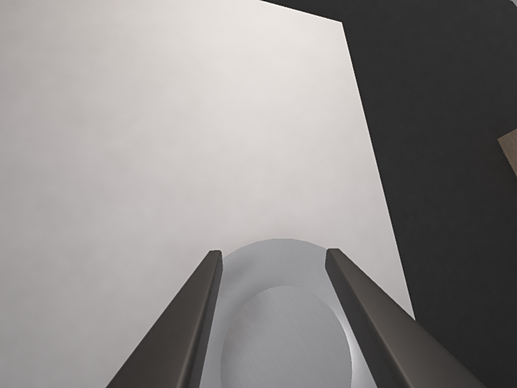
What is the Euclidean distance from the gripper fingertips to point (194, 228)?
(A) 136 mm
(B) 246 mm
A

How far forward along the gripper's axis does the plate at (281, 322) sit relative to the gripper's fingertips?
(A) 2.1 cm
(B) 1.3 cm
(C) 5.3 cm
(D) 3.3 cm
C

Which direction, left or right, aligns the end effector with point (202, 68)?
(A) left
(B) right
A

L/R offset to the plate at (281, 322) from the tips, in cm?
1.4 cm to the right.

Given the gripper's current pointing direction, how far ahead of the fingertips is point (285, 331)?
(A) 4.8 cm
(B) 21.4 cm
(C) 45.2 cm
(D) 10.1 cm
A

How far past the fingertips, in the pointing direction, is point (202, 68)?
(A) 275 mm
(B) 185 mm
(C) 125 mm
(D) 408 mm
A

